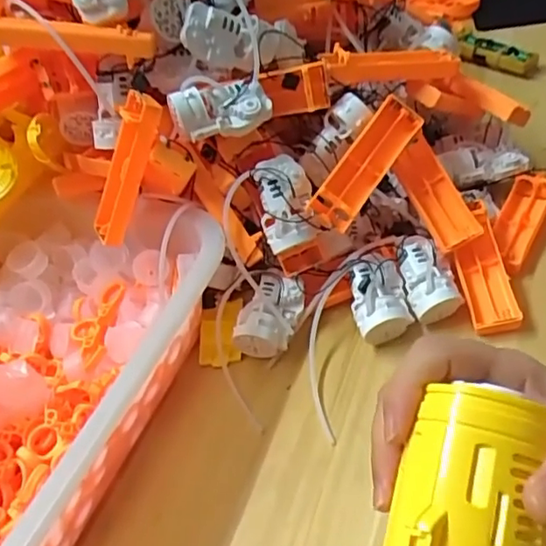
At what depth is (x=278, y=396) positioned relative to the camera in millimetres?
420

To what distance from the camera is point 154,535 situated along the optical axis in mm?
368

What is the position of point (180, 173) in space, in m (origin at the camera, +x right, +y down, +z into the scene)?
(-0.065, -0.070, 0.415)

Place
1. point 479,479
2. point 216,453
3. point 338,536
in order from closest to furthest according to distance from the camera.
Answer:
1. point 479,479
2. point 338,536
3. point 216,453

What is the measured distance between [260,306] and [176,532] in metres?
0.161

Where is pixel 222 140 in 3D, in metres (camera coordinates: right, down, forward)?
(-0.037, -0.097, 0.433)

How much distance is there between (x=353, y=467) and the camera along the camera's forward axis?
0.372 metres

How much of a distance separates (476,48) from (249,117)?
39.6 centimetres

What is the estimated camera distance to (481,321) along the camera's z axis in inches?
16.43

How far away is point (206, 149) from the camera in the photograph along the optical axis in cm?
44.3

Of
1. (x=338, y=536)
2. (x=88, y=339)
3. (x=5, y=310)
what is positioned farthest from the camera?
(x=5, y=310)

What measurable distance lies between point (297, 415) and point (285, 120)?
0.235 metres

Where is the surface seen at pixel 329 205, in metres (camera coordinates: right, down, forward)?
(0.042, -0.050, 0.434)

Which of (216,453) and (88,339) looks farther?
(88,339)

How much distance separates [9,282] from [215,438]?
0.219 metres

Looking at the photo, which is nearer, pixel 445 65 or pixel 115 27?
pixel 115 27

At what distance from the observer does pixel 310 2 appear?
1.545ft

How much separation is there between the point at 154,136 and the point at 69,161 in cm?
12.8

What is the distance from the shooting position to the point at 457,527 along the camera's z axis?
200 mm

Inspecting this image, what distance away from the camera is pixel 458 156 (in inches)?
20.31

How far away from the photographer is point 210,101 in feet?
1.390

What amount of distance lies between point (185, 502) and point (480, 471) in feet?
0.761

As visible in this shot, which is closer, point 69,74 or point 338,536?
point 338,536
